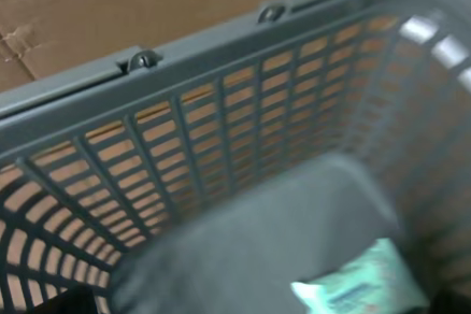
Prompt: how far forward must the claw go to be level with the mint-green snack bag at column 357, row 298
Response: Something like 22.5 centimetres.

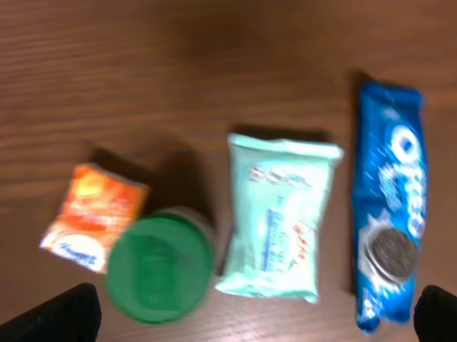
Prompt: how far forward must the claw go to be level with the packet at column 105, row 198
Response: Something like 14.9 centimetres.

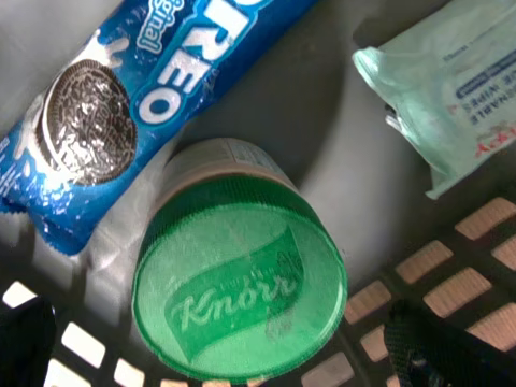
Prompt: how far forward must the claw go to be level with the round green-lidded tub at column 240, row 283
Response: Something like 1.1 centimetres.

